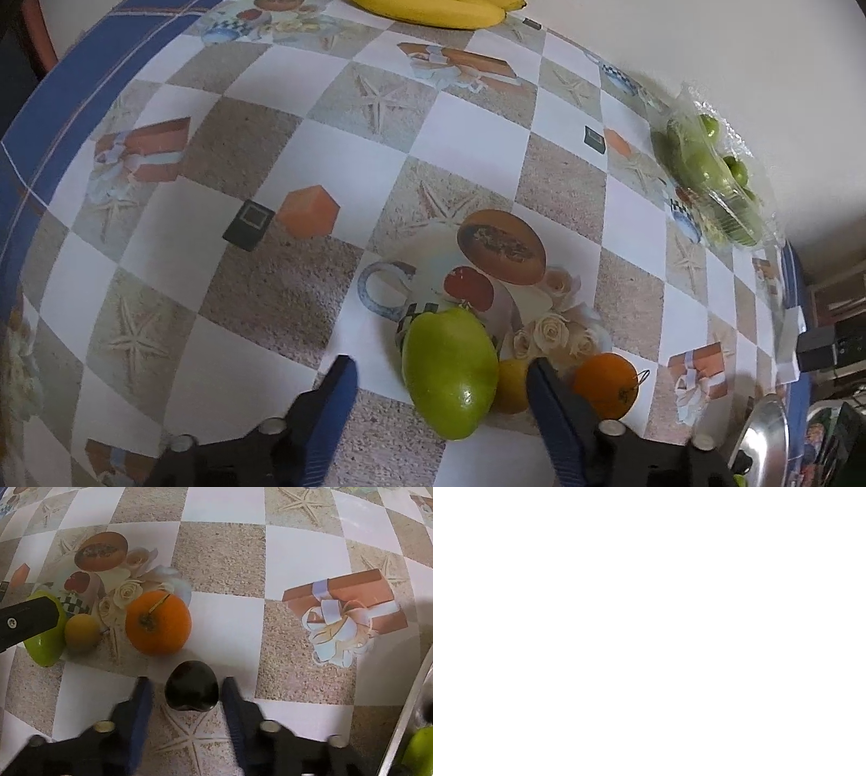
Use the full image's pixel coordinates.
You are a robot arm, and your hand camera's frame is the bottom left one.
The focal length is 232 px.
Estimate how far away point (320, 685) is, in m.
0.116
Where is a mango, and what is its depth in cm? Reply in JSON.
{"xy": [46, 646], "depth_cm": 13.1}
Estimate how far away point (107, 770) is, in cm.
6.2
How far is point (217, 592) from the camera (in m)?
0.146
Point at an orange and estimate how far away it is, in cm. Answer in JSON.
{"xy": [158, 621], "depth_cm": 11.5}
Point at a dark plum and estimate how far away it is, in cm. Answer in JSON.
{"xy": [191, 691], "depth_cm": 11.1}
